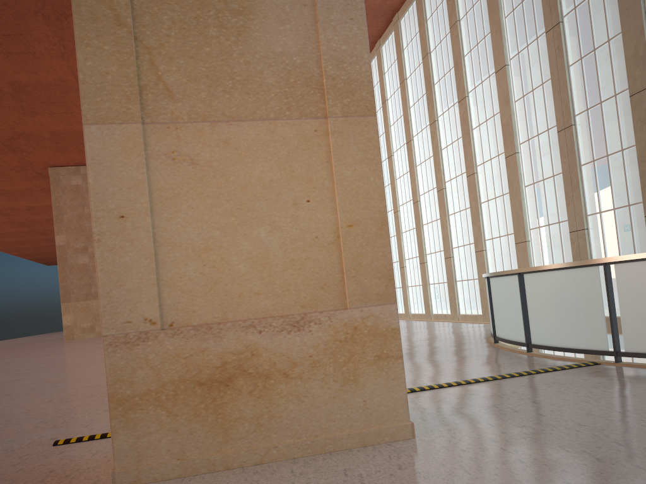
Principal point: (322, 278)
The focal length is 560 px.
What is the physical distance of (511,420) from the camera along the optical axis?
6.31 meters

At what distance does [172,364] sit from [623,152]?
16.0 m

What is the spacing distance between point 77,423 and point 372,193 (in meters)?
6.27

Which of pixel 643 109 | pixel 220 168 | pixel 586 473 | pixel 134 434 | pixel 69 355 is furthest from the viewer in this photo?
pixel 69 355

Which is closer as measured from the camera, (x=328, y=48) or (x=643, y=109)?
(x=328, y=48)

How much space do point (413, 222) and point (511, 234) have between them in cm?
1027

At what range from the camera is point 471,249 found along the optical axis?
86.4ft

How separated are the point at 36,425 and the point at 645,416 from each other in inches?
346

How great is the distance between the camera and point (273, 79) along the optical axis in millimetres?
5918

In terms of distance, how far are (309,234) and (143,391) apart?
90.3 inches

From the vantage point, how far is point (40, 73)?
34.8 m

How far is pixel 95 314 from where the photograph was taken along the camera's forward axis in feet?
184

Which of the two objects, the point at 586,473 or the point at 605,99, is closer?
the point at 586,473

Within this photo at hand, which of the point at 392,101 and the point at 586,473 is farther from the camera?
the point at 392,101

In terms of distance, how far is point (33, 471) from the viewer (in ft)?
20.6

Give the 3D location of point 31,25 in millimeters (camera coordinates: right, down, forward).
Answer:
(-15256, -13245, 29190)

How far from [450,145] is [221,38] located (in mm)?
23178

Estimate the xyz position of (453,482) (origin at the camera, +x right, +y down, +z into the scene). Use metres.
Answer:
(1.06, 1.65, 4.53)

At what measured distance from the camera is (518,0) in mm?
21024

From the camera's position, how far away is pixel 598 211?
59.0 feet

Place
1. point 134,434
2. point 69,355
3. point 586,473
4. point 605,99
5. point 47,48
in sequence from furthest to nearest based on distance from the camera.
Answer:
point 47,48 > point 69,355 > point 605,99 > point 134,434 > point 586,473

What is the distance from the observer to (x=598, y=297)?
946 centimetres

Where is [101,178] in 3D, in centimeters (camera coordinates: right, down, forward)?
(-216, -98, 545)
